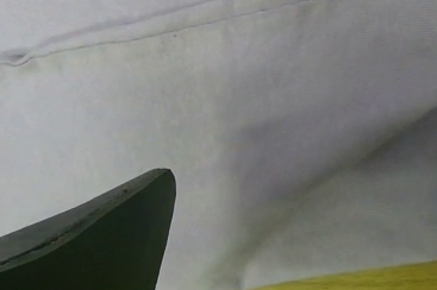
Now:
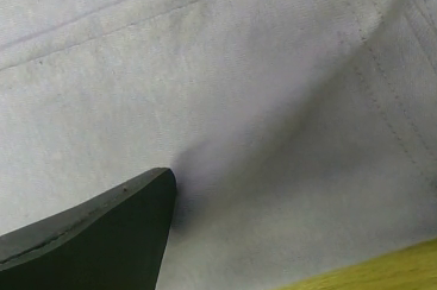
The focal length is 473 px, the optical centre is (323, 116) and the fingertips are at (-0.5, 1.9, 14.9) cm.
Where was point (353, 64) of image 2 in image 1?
out of view
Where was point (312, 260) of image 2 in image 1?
[388, 248]
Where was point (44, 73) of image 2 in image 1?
[176, 45]
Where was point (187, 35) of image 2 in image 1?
[312, 26]
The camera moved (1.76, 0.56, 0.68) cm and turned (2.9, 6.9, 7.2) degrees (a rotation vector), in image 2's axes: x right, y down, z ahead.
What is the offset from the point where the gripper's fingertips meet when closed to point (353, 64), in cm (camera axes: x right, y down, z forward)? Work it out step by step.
Same point in image 1: out of view, so can't triangulate
Depth ≈ 14.6 cm
Right of the camera = (x − centre x) × depth / focal length = (353 − 323) × 14.6 / 473 = 0.9 cm
Down from the camera = (y − centre y) × depth / focal length = (64 − 116) × 14.6 / 473 = -1.6 cm
Offset = (right, down, depth) − fingertips = (0.9, -1.6, 14.6) − (-0.5, 1.9, 14.9) = (1.4, -3.5, -0.3) cm
Between the fingers? no
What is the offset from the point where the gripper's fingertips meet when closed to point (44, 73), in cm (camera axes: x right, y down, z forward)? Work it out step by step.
Same point in image 1: (176, 45)
Lens distortion: small
Without the rotation = (176, 45) rotated by (-2.9, -6.9, -7.2) degrees = (105, 90)
Disparity in x = 105 − 44 = 61 px
Pixels from centre = 105 − 323 = -218 px
Depth = (focal length × move right − pixels from centre × move ahead) / disparity = (473 × 1.76 − (-218) × 0.68) / 61 = (832.48 − (-148.24)) / 61 = 980.72 / 61 = 16.1 cm
Right of the camera = (x − centre x) × depth / focal length = (44 − 323) × 16.1 / 473 = -9.5 cm
Down from the camera = (y − centre y) × depth / focal length = (73 − 116) × 16.1 / 473 = -1.5 cm
Offset = (right, down, depth) − fingertips = (-9.5, -1.5, 16.1) − (-0.5, 1.9, 14.9) = (-9.0, -3.4, 1.2) cm
Between the fingers? no
